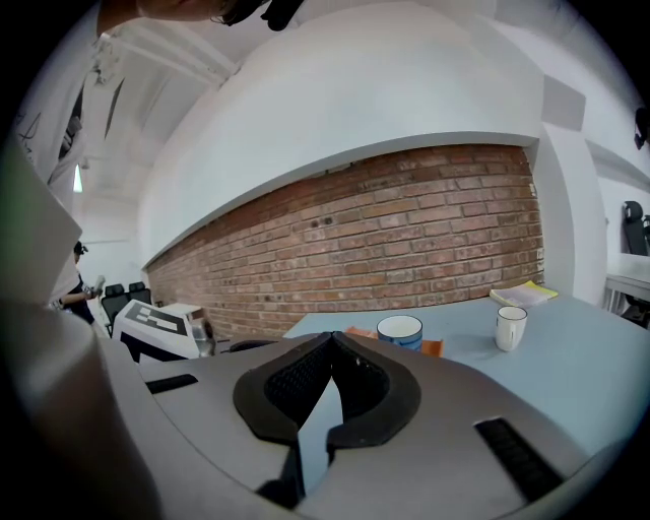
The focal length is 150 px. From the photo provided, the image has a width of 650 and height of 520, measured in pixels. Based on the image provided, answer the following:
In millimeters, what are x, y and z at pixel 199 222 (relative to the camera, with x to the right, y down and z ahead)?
(-947, -267, 892)

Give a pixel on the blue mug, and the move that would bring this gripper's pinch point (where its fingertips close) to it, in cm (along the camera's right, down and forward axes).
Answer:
(401, 332), offset (12.1, 6.4, 11.7)

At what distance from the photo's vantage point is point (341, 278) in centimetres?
70.6

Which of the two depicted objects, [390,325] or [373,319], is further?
[373,319]

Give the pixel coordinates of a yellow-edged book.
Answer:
[525,296]

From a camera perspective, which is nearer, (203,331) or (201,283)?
(203,331)

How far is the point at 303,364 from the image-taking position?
0.074m

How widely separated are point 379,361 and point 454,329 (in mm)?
513

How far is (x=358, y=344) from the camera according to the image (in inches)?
3.49

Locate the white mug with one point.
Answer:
(510, 328)

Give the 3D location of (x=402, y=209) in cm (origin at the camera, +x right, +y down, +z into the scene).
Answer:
(29.6, -20.9, 58.9)

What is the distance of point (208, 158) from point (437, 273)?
150.2cm

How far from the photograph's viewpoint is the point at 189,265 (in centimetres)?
120.0

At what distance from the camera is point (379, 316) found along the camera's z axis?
61.5 centimetres

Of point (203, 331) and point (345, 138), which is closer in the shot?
point (203, 331)

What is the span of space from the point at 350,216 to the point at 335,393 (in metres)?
0.626

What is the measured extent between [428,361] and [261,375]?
0.082 m

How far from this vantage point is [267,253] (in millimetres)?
834

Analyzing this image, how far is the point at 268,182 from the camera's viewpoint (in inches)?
25.09

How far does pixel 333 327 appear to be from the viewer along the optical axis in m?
0.592
